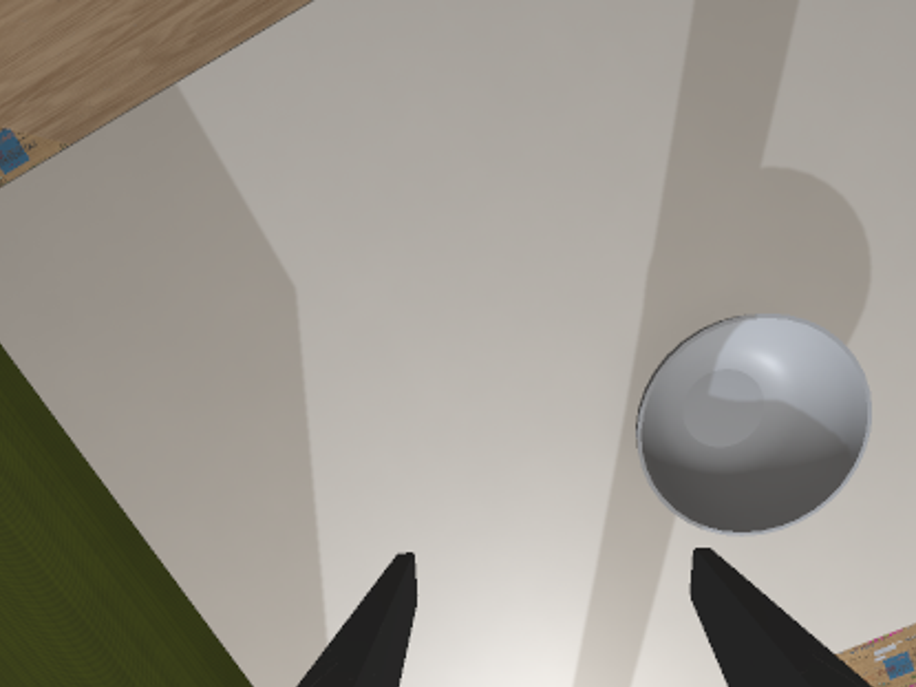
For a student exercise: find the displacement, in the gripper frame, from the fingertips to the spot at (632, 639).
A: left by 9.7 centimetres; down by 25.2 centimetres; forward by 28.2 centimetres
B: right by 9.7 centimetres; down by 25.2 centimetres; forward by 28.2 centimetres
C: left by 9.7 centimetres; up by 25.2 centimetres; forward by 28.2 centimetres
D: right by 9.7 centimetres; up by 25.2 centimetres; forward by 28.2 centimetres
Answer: B
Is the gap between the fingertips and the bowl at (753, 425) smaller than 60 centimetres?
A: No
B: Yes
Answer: B
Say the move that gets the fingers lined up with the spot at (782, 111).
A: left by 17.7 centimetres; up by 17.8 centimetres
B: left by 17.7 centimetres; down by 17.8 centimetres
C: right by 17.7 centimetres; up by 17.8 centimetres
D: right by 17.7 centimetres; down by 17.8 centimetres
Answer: C
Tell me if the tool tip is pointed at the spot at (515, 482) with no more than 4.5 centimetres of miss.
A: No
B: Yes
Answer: A
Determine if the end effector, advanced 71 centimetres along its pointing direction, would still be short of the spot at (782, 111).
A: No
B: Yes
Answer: A
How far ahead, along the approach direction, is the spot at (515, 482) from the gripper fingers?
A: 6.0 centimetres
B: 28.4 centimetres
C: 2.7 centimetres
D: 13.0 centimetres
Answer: B
